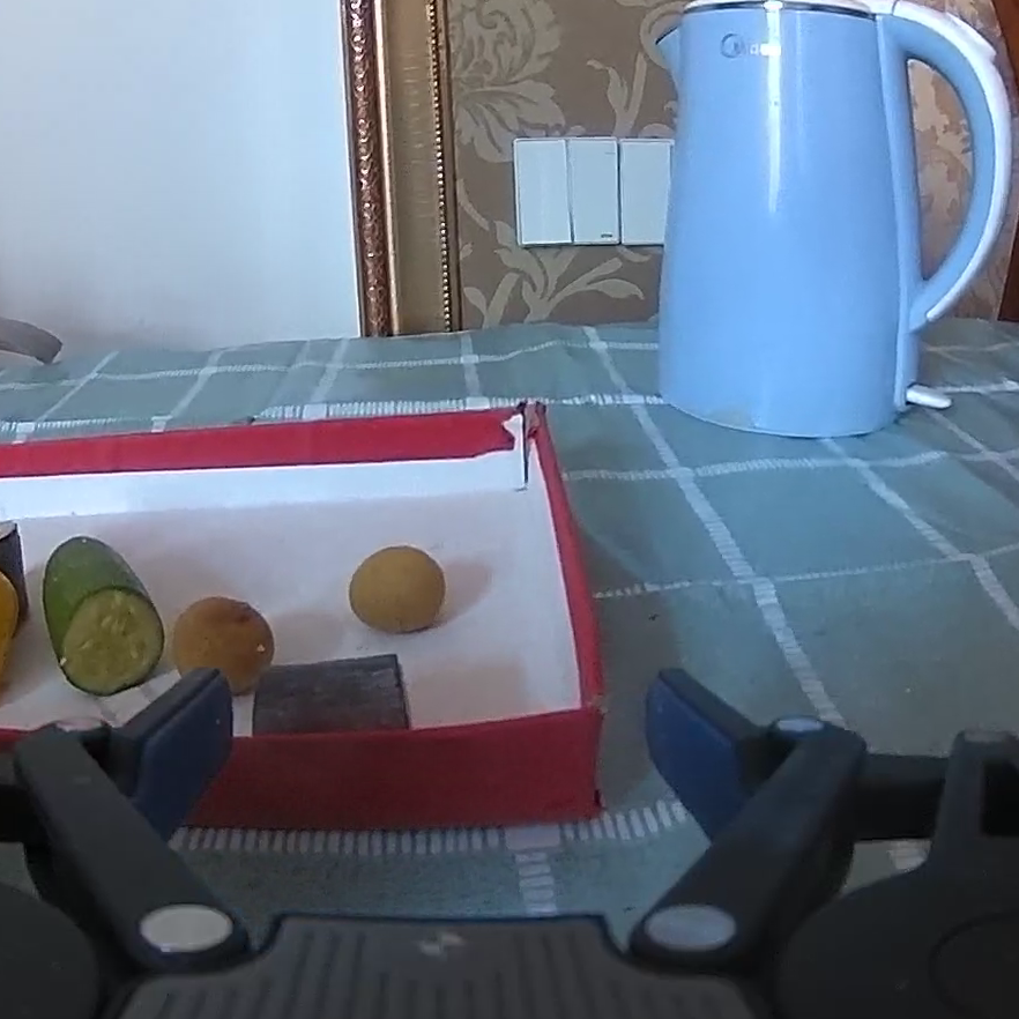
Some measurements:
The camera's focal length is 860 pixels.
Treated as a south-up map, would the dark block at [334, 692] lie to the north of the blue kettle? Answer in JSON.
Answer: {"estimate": "yes"}
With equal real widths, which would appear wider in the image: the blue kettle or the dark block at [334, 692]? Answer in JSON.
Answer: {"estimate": "the dark block"}
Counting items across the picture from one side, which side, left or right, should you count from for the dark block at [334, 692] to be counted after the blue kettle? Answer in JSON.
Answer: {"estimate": "right"}
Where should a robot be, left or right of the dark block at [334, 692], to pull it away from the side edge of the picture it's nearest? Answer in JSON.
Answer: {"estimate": "right"}
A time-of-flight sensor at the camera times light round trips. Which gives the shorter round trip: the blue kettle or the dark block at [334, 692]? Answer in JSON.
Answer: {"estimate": "the dark block"}
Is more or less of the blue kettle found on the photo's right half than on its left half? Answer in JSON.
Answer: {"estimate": "more"}
